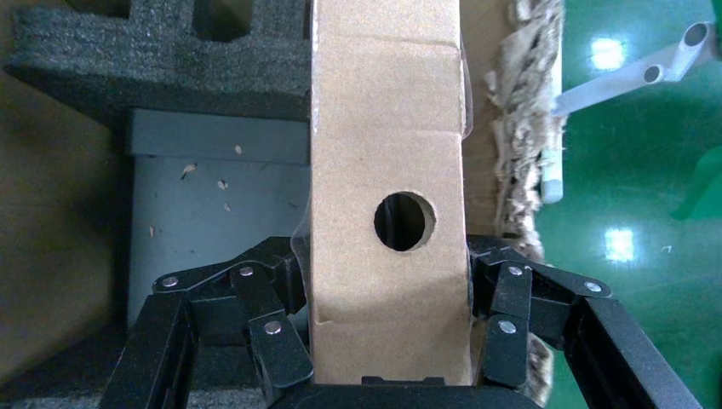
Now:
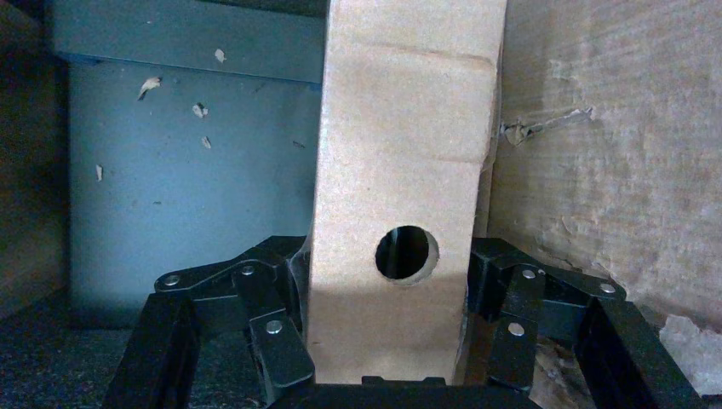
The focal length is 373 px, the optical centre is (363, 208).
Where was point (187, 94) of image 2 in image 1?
[214, 174]
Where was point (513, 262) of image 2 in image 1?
on the gripper
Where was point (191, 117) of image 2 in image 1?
[217, 189]
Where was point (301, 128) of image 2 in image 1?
[294, 193]
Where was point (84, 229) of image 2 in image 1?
[139, 273]
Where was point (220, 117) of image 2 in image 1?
[236, 188]
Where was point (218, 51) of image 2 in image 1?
[237, 146]
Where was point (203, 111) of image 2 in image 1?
[225, 185]
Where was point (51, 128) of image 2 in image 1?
[121, 202]
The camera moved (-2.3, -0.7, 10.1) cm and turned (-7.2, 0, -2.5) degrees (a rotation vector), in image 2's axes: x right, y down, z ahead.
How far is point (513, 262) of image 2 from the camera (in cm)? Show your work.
Match in image 1: it moves with the camera, so can't triangulate
Depth by eye ≈ 11.9 cm
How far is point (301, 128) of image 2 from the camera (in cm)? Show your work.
Match in image 1: (294, 193)
Lens distortion: small
Corrected for the turn = (294, 193) rotated by (7.2, 0, 2.5) degrees = (295, 143)
Disparity in y = 143 - 128 = 15 px
Pixels from centre = 143 - 208 = -65 px
Depth = (focal length * move down - pixels from centre * move ahead) / disparity = (373 * (-0.7) - (-65) * 10.1) / 15 = (-261.1 - (-656.5)) / 15 = 395.4 / 15 = 26.4 cm
